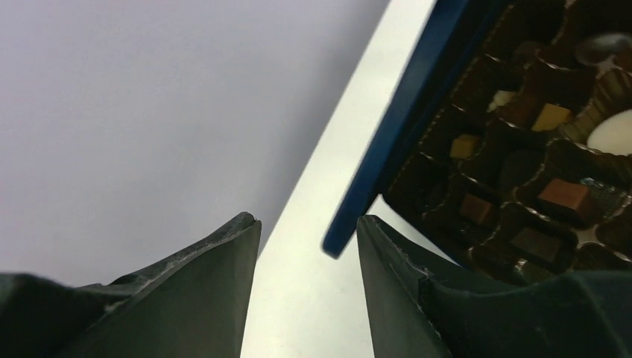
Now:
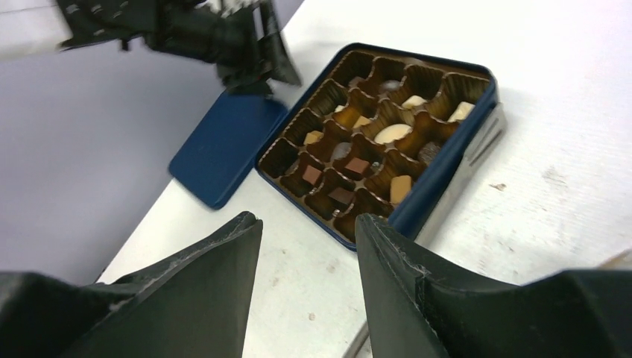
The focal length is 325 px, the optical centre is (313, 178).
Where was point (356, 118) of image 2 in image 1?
[539, 109]
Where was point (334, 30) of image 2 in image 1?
out of view
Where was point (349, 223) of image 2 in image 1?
hidden
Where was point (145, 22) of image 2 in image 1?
moved
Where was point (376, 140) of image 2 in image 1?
[595, 145]
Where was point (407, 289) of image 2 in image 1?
on the gripper
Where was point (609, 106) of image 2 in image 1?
out of view
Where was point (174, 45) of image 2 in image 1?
moved
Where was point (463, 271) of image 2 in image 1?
on the gripper
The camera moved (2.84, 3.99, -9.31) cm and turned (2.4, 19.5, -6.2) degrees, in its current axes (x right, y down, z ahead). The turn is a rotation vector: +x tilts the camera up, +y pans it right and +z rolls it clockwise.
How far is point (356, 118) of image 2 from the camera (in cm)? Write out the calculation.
Same point in image 1: (539, 109)
Lens distortion: small
With the camera's turn undone = (539, 109) rotated by (-2.4, -19.5, 6.2) degrees = (406, 148)
Shift in x = 406 - 356 = 50 px
Pixels from centre = 406 - 313 = 93 px
Depth = (focal length × move right - pixels from centre × move ahead) / shift = (325 × 2.84 - 93 × (-9.31)) / 50 = (923 - (-865.83)) / 50 = 1788.83 / 50 = 35.8 cm
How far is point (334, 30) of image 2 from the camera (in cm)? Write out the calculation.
Same point in image 1: out of view, so can't triangulate
Depth ≈ 50.2 cm
